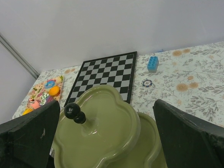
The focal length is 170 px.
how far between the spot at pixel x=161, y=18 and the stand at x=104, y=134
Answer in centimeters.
56.7
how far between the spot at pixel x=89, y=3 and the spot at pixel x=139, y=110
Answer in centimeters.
48.2
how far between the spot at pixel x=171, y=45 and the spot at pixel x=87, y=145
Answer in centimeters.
63.7
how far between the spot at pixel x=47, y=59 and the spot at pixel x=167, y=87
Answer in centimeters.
72.5
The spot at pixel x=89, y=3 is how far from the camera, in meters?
0.691
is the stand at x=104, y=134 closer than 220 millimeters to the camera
no
